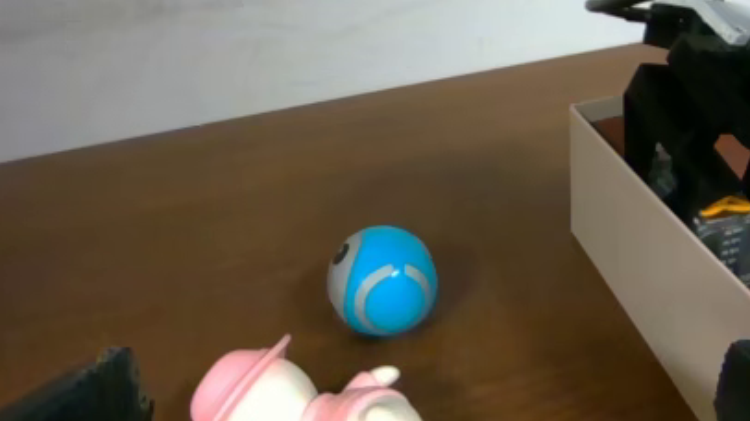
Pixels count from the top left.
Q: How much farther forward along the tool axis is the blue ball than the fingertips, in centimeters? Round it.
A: 18
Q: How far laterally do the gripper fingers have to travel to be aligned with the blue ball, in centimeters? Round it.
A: left by 3
